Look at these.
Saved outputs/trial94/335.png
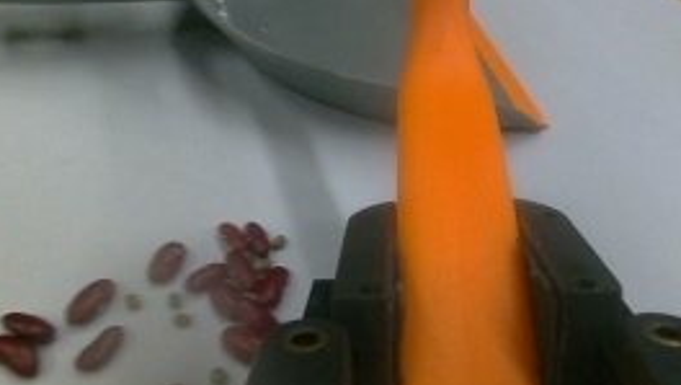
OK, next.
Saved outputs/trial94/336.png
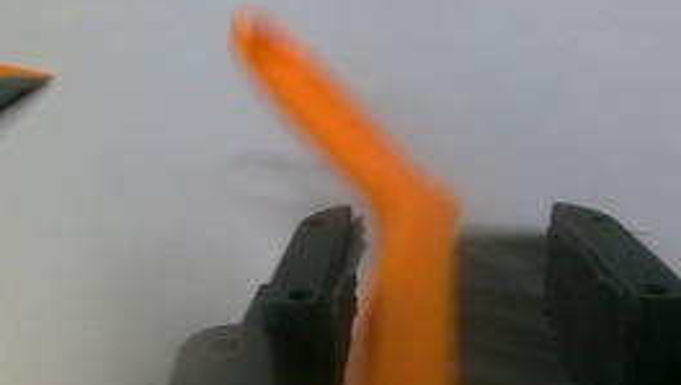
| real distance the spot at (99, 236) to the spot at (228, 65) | 12.0 cm |
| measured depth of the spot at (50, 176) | 26.2 cm |
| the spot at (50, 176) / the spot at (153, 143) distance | 4.6 cm |
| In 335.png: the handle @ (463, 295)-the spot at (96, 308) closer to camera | The handle @ (463, 295) |
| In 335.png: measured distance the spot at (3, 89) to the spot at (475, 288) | 22.2 cm |
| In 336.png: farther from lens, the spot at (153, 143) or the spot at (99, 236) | The spot at (153, 143) |
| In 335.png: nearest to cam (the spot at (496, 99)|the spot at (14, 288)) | The spot at (14, 288) |
